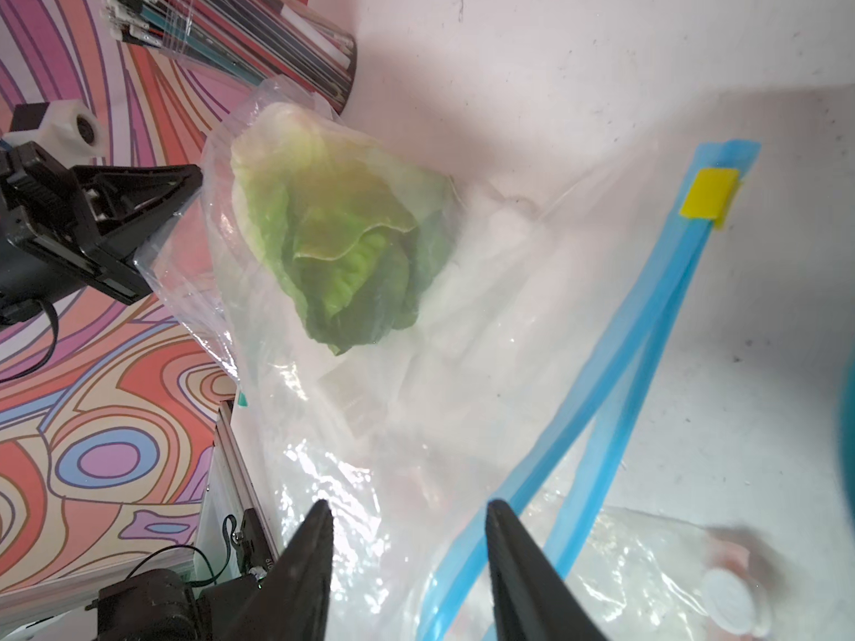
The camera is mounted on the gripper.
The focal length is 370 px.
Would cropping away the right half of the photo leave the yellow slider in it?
no
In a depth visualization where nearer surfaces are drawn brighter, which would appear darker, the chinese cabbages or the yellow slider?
the chinese cabbages
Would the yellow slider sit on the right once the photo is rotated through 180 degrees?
no
